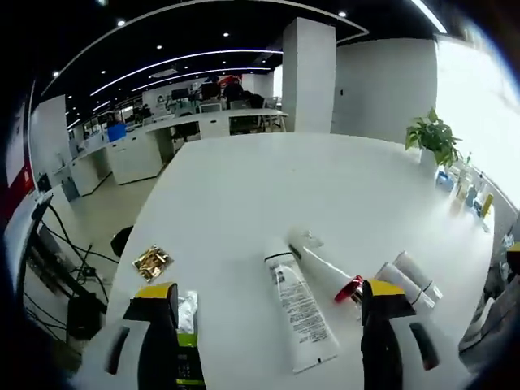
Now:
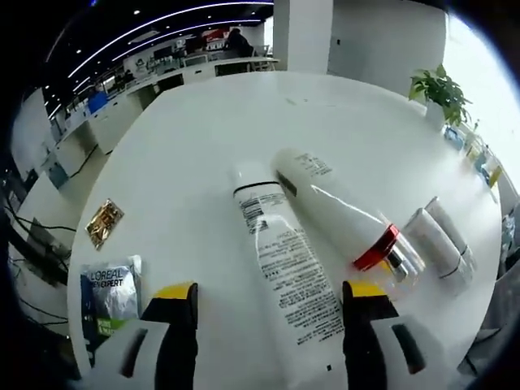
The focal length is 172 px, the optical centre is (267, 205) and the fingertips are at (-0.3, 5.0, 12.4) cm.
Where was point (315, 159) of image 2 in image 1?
[314, 237]
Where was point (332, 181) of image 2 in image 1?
[323, 251]
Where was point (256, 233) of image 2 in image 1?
[278, 283]
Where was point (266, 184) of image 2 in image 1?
[284, 254]
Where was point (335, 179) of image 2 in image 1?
[325, 250]
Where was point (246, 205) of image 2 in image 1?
[272, 268]
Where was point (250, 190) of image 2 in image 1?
[274, 259]
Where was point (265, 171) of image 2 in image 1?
[282, 244]
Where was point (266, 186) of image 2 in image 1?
[284, 256]
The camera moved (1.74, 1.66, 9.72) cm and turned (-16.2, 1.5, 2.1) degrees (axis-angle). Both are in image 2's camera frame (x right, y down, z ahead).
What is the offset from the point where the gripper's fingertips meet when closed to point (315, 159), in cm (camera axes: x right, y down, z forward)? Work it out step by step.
In image 1: (314, 237)
Lens distortion: too large to triangulate
Depth by eye ≈ 14.7 cm
Right of the camera ≈ 4.3 cm
Down from the camera ≈ -4.2 cm
Offset = (right, down, depth) - fingertips = (4.3, -4.2, 14.7) - (-0.3, 5.0, 12.4) = (4.6, -9.2, 2.3) cm
Would the fingertips close on that exact spot? no
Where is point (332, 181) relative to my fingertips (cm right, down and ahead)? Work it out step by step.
In image 1: (323, 251)
Lens distortion: too large to triangulate
Depth by eye ≈ 13.1 cm
Right of the camera ≈ 5.2 cm
Down from the camera ≈ -1.9 cm
Offset = (right, down, depth) - fingertips = (5.2, -1.9, 13.1) - (-0.3, 5.0, 12.4) = (5.5, -6.9, 0.7) cm
Would the fingertips close on that exact spot? no
